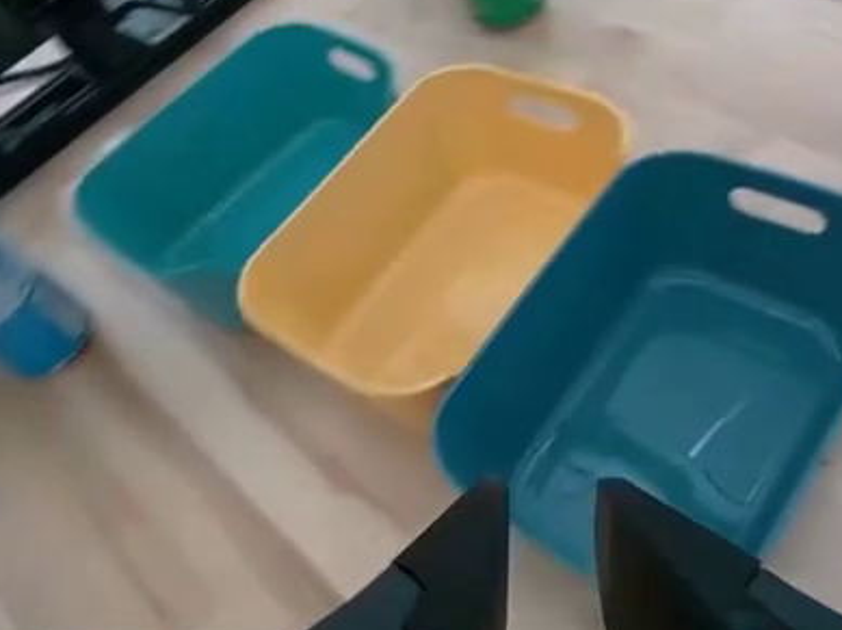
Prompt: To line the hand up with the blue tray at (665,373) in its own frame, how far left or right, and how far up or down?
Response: 0.083 meters right, 0.071 meters down

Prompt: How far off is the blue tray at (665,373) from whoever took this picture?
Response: roughly 0.370 meters

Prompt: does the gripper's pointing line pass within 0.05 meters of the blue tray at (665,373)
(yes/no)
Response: no

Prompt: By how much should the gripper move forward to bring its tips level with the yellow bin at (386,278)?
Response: roughly 0.349 meters

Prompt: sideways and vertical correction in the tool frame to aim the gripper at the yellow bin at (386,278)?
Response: 0.076 meters left, 0.041 meters down

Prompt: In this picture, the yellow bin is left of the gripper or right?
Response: left

